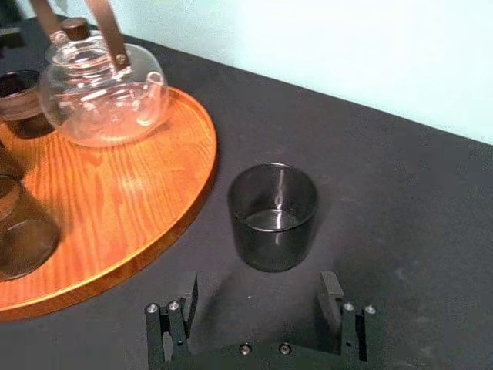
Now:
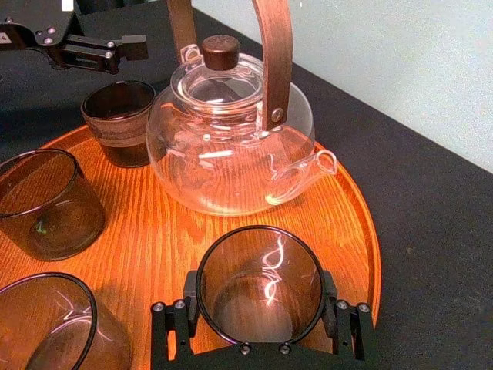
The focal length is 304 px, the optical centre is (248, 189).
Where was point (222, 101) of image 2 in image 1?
[86, 59]
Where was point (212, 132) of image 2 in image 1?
[85, 82]
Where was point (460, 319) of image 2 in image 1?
[268, 160]
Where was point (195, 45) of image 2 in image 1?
[60, 31]
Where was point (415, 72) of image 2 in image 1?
[236, 30]
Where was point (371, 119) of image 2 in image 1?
[220, 70]
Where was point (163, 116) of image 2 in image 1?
[49, 82]
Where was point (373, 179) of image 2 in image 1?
[220, 105]
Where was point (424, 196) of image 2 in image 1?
[252, 106]
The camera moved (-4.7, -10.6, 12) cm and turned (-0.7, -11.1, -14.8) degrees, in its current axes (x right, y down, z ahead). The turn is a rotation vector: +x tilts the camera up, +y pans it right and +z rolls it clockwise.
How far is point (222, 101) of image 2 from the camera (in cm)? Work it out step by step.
Same point in image 1: (86, 59)
Lens distortion: small
With the camera's turn undone = (86, 59) rotated by (0.7, 11.1, 14.8) degrees = (189, 36)
Disparity in y = 36 - 101 = -65 px
Pixels from centre = 36 - 189 = -153 px
Depth = (focal length × move down - pixels from centre × move ahead) / disparity = (304 × (-10.6) - (-153) × 12) / (-65) = (-3222.4 - (-1836)) / (-65) = -1386.4 / (-65) = 21.3 cm
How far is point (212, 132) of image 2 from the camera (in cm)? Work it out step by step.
Same point in image 1: (85, 82)
Lens distortion: small
With the camera's turn undone = (85, 82) rotated by (0.7, 11.1, 14.8) degrees = (183, 57)
Disparity in y = 57 - 132 = -75 px
Pixels from centre = 57 - 189 = -132 px
Depth = (focal length × move down - pixels from centre × move ahead) / disparity = (304 × (-10.6) - (-132) × 12) / (-75) = (-3222.4 - (-1584)) / (-75) = -1638.4 / (-75) = 21.8 cm
